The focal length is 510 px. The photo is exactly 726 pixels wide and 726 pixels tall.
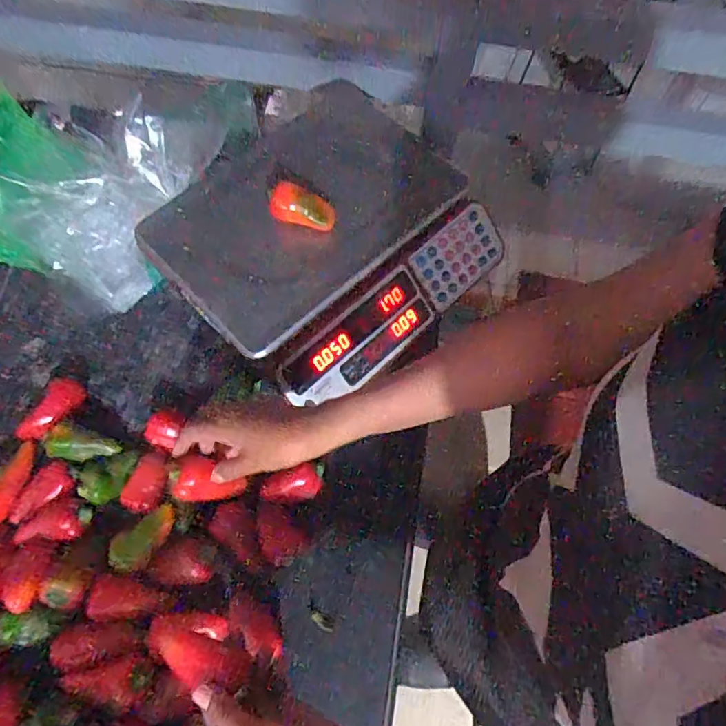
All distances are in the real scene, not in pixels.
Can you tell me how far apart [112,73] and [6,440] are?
0.488m

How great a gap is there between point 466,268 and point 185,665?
50.9 cm

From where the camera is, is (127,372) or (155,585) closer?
(155,585)

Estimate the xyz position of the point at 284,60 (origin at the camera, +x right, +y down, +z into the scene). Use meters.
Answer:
(-0.104, -0.404, 0.683)

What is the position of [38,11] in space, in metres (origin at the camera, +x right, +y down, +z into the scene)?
(-0.415, -0.449, 0.654)

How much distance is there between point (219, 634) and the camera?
50.2 centimetres

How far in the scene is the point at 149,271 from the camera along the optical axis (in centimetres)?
66.5

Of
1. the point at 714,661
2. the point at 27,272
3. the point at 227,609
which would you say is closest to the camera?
the point at 714,661

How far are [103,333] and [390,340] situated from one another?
366 millimetres

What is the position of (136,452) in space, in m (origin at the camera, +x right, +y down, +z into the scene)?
(-0.251, 0.099, 0.569)

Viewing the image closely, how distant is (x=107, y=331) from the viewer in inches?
25.83

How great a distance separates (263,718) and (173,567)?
208 millimetres

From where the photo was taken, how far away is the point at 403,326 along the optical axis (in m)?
0.621

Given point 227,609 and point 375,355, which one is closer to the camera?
point 227,609

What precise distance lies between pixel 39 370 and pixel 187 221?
26.1cm

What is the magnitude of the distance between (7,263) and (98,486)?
1.089 ft

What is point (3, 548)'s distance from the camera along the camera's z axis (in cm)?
51.7

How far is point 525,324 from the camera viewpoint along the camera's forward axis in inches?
26.07

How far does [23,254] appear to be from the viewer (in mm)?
661

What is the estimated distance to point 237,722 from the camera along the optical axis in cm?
36.0

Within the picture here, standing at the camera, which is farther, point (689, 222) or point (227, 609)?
point (689, 222)

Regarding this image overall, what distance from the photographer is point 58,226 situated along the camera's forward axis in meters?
0.667

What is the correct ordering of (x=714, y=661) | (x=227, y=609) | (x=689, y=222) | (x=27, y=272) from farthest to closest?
1. (x=27, y=272)
2. (x=689, y=222)
3. (x=227, y=609)
4. (x=714, y=661)
